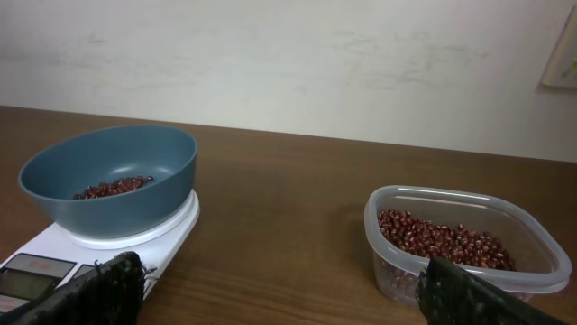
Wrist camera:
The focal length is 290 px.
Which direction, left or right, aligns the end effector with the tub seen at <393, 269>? For the tub seen at <393, 269>, it's right.
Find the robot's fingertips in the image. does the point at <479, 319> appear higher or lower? In the image, the point at <479, 319> appears lower than the robot's fingertips.
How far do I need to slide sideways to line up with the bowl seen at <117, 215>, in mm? About 155 millimeters to the left, I think.
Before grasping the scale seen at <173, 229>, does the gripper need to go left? yep
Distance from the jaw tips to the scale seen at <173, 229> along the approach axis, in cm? 19.8 centimeters more.
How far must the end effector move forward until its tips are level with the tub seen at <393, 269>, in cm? Approximately 12.2 centimeters.
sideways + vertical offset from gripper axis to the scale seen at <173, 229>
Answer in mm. It's 130 millimeters to the left and 138 millimeters down in the gripper's frame.
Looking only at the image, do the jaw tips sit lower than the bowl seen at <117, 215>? Yep.
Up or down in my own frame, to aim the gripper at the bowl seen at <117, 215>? In the end effector's frame, the vertical direction toward the bowl seen at <117, 215> is down.
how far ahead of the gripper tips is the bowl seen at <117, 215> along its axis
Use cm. Approx. 14.9 centimeters.
